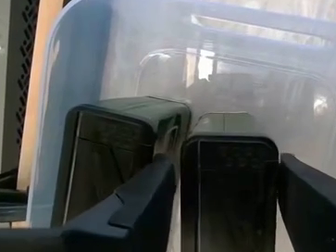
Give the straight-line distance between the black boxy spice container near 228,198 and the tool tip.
Approximately 0.6 in.
